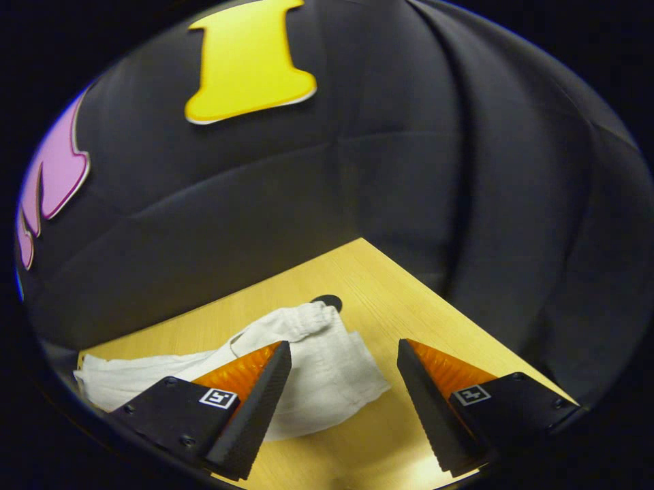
Is the spot at pixel x=458, y=135 less than 79 cm away from where the picture was taken? (Y/N)
Y

What distance is the spot at pixel x=209, y=174 from the camera at?
25.4 cm

Find the depth of the spot at pixel x=422, y=295.
28.2 cm

Estimate the camera's range to the spot at pixel x=207, y=313.
35.4 cm

Can you tell how far the spot at pixel x=421, y=192 is from the camera?
42.3 cm

